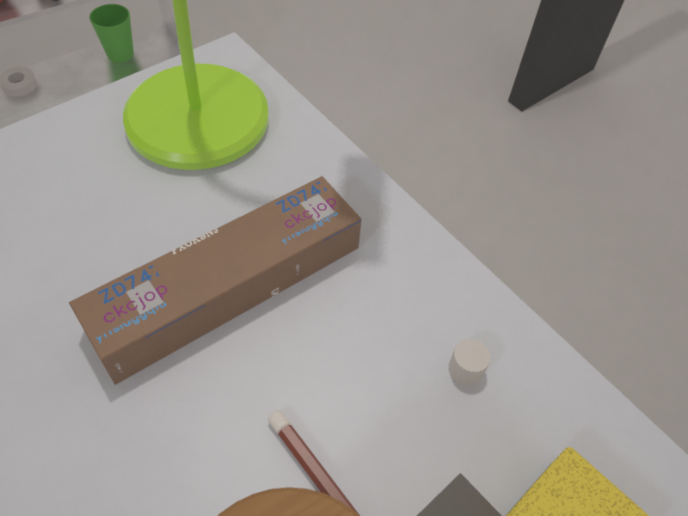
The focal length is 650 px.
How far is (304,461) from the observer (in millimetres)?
390

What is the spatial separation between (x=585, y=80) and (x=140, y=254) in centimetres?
155.5

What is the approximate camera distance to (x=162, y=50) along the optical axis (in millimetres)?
1385

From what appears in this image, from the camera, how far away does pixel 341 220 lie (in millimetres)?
462

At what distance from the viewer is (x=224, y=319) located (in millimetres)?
447

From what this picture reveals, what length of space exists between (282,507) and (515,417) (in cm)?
21.6

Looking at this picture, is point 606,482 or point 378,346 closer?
point 606,482

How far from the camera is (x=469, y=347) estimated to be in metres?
0.427

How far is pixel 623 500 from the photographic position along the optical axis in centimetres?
36.5

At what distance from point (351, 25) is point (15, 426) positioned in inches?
63.90

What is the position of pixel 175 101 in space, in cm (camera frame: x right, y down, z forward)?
(-14.3, -13.3, 55.2)

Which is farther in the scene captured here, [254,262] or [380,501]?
[254,262]

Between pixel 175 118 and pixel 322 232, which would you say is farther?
pixel 175 118

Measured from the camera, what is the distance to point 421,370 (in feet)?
1.440

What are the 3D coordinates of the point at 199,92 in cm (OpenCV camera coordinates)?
(-12.5, -14.3, 56.1)

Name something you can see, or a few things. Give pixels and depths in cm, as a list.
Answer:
- box [216,278]: 42.9 cm

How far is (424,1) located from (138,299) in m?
1.720

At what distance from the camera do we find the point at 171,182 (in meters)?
0.524
